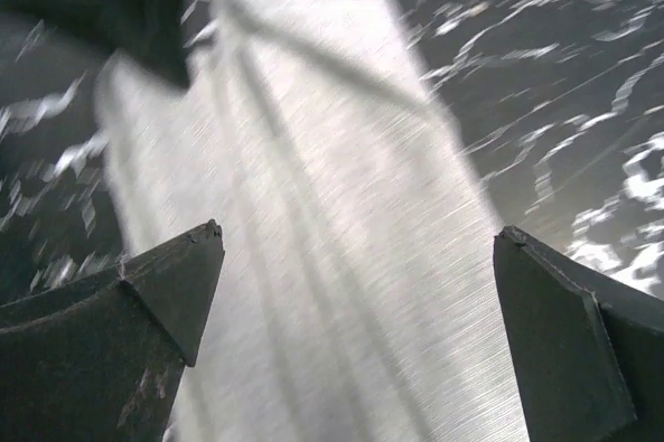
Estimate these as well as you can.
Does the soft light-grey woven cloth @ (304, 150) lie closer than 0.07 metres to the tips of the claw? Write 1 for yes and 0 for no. 0
